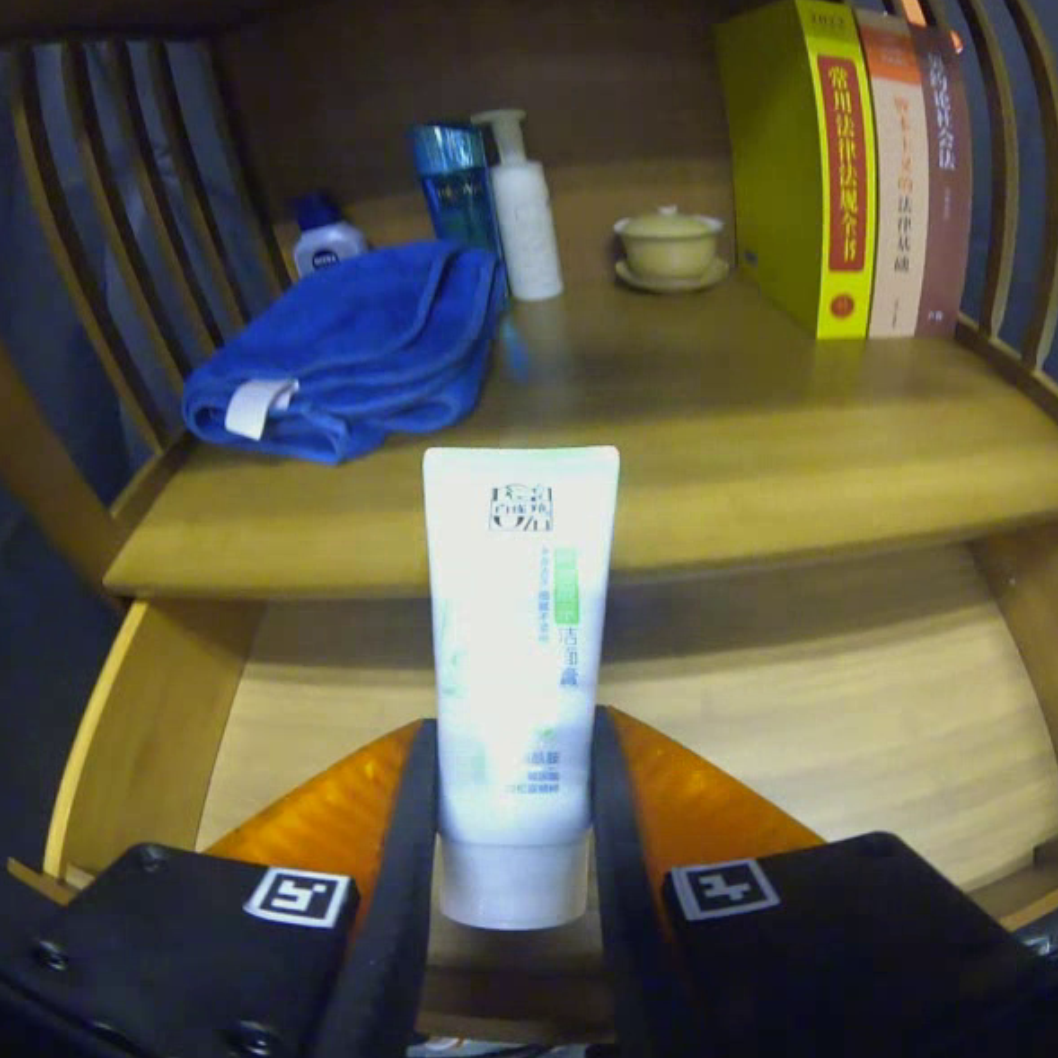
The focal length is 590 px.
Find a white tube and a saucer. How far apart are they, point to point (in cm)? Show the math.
White tube: pixel (518, 665), depth ≈ 11.9 cm
Saucer: pixel (667, 286), depth ≈ 40.5 cm
Difference in the image plane ≈ 24.5 cm
Depth difference = 40.5 − 11.9 = 28.6 cm
Distance = √(difference in the image plane² + depth difference²) = √(24.5² + 28.6²) = 37.7 cm
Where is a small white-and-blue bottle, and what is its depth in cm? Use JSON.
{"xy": [326, 238], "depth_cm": 42.0}
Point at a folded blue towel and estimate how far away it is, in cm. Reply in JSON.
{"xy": [354, 347], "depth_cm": 29.6}
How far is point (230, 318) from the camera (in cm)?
40.5
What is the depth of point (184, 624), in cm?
29.6
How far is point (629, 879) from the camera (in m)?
0.070
